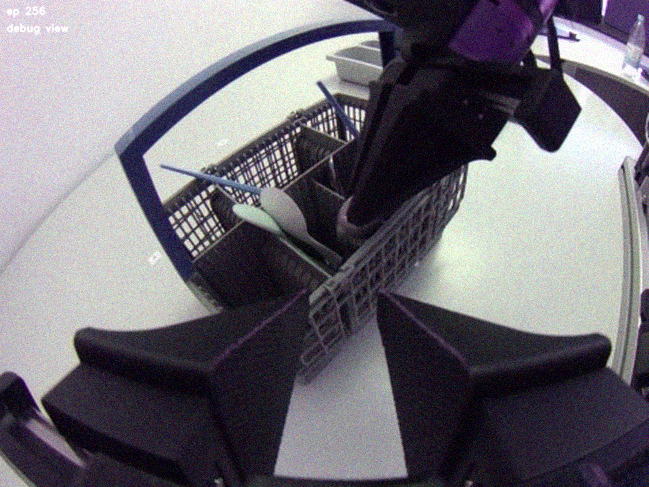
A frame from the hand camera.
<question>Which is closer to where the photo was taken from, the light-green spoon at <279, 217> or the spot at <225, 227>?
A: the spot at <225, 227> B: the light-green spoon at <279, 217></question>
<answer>B</answer>
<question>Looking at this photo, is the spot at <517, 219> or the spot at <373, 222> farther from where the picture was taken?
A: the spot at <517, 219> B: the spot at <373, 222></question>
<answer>A</answer>
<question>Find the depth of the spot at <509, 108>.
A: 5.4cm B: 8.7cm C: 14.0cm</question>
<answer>B</answer>
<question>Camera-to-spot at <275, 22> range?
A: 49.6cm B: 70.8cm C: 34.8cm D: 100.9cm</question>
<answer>B</answer>
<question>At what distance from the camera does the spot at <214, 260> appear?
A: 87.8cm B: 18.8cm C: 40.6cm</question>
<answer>B</answer>
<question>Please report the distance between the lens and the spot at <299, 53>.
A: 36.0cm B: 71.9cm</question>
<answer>B</answer>
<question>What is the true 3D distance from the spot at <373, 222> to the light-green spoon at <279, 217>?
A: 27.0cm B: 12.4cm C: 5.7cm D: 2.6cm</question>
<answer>C</answer>
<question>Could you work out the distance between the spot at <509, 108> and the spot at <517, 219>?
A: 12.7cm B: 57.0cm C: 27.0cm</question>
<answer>C</answer>
